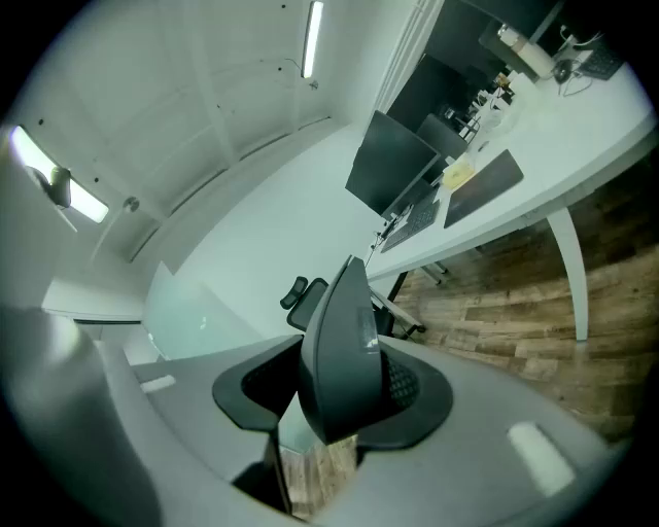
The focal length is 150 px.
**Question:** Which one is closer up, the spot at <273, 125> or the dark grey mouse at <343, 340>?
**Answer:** dark grey mouse at <343, 340>

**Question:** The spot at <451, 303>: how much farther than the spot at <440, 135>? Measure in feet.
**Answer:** 1.7

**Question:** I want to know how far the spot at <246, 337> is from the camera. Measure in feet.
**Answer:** 5.0

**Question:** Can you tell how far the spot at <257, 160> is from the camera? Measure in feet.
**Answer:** 7.7

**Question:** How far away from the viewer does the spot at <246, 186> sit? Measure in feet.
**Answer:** 7.0

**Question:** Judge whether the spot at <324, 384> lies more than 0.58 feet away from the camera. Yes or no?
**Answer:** No.

